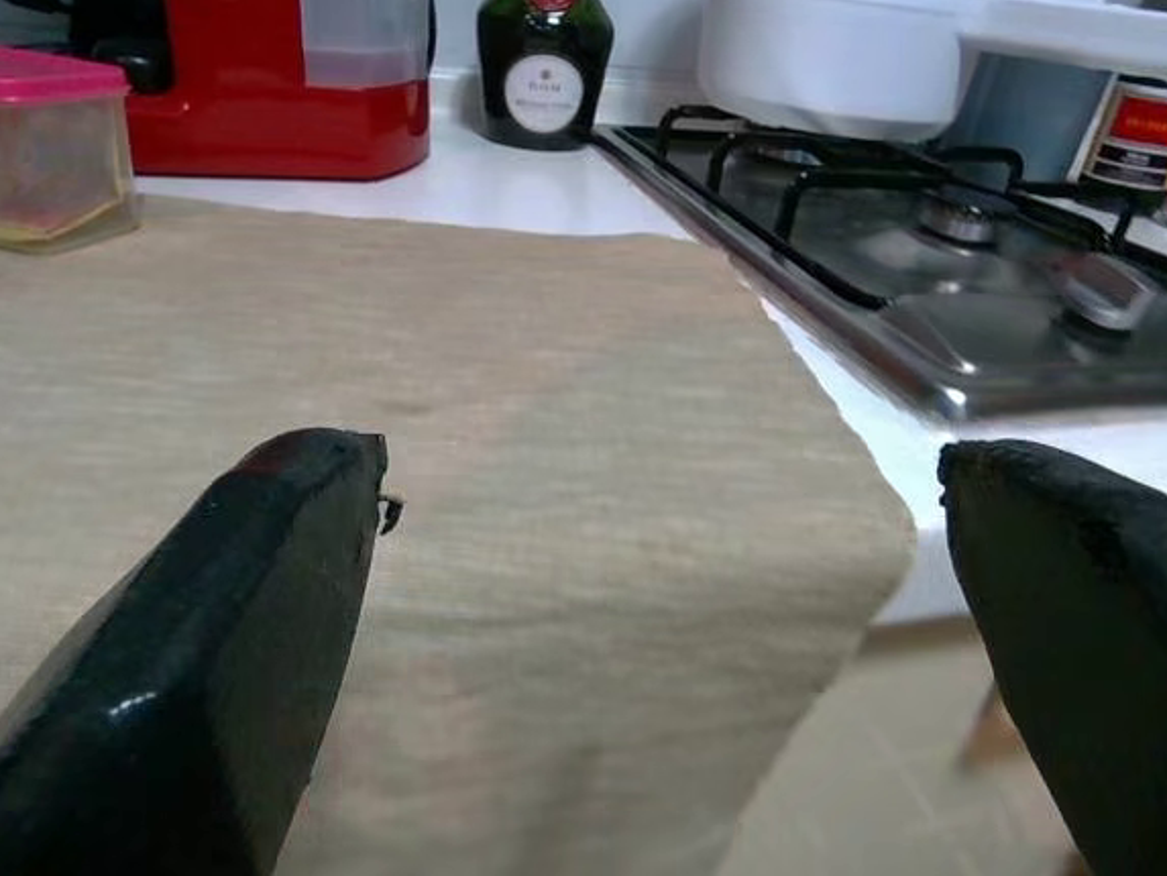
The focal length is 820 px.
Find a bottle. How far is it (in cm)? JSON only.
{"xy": [542, 25], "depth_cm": 58.2}
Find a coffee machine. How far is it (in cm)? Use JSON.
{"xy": [288, 72], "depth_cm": 45.0}
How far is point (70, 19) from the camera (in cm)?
54.2
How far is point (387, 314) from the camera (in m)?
0.313
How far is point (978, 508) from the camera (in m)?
0.094
